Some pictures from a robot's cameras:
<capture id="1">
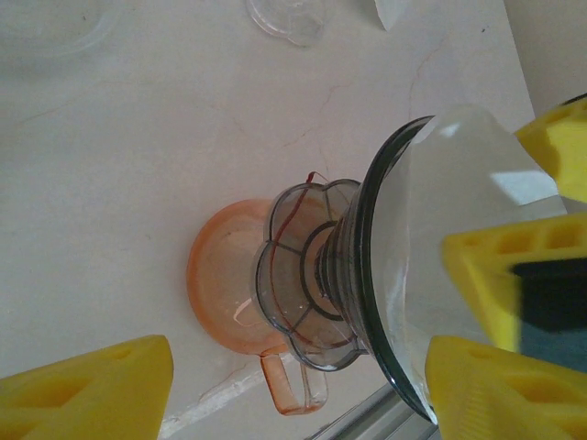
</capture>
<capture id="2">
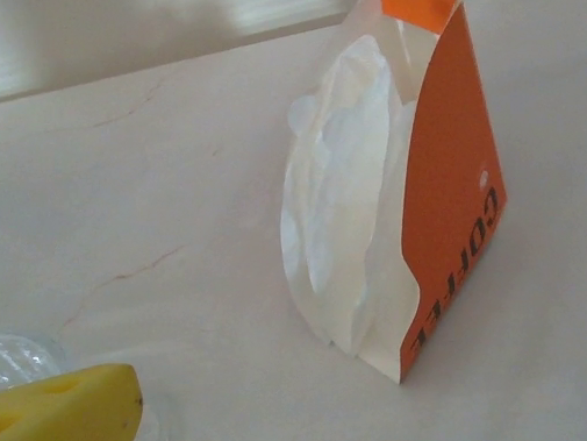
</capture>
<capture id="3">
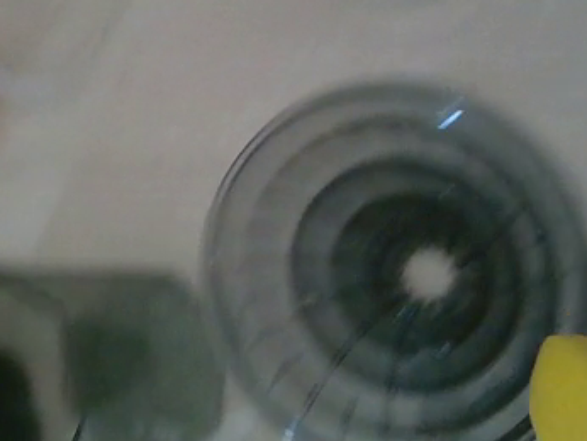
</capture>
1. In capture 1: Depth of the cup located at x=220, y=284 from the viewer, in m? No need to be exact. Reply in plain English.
Close to 0.24 meters.
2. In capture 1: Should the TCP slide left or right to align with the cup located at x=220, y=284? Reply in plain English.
Left for the cup located at x=220, y=284.
